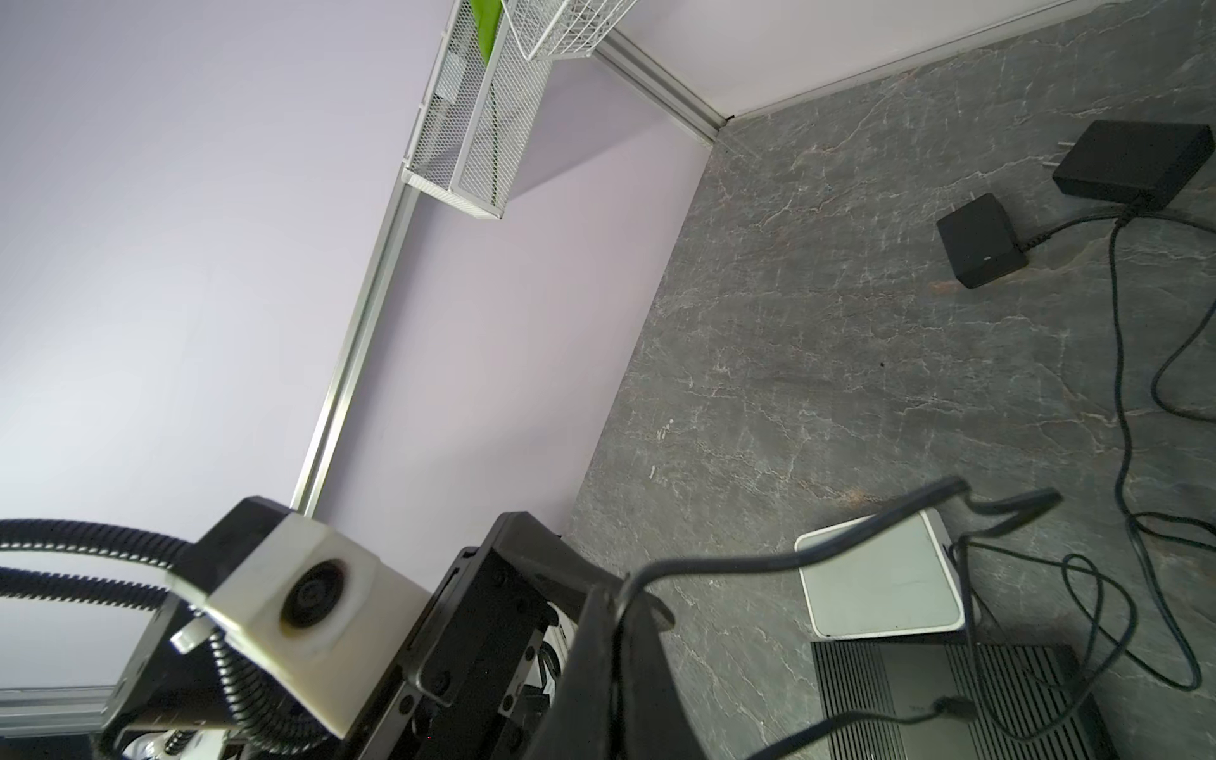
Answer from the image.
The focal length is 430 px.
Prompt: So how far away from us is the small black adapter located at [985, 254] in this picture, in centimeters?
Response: Roughly 28.7 centimeters from the viewpoint.

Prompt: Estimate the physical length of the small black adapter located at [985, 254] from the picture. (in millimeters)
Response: About 54 millimeters.

